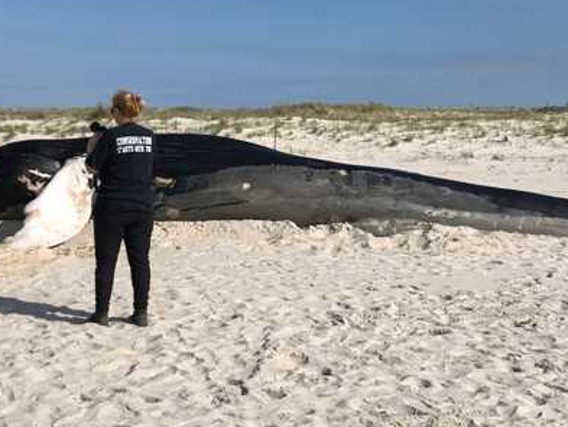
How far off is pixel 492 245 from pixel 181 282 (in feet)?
11.3

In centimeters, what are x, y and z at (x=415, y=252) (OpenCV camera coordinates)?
(131, 39, 805)

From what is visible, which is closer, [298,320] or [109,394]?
[109,394]

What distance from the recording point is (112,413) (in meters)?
3.83

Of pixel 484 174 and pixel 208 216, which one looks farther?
pixel 484 174

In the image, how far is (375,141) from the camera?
21864 millimetres

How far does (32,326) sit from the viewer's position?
526 cm

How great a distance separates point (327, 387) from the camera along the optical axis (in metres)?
4.28

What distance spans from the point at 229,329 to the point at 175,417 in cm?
151

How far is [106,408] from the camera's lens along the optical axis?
12.7 ft

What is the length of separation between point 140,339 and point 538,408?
2.38 metres

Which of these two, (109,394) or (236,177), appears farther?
(236,177)

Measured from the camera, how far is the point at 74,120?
31243 millimetres

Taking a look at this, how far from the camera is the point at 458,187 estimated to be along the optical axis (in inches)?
355

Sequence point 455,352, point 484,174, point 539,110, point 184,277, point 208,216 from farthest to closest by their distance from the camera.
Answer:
1. point 539,110
2. point 484,174
3. point 208,216
4. point 184,277
5. point 455,352

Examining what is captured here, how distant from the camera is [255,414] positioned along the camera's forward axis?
3.86 m

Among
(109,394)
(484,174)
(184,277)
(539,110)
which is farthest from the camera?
(539,110)

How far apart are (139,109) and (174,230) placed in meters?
3.31

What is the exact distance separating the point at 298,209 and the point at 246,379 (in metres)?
4.44

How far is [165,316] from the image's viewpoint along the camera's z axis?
557cm

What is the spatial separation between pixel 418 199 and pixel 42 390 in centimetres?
555

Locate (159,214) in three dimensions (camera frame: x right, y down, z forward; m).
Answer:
(-1.37, 0.02, 8.56)

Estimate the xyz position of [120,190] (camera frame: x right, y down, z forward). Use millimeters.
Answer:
(-1065, -150, 5063)
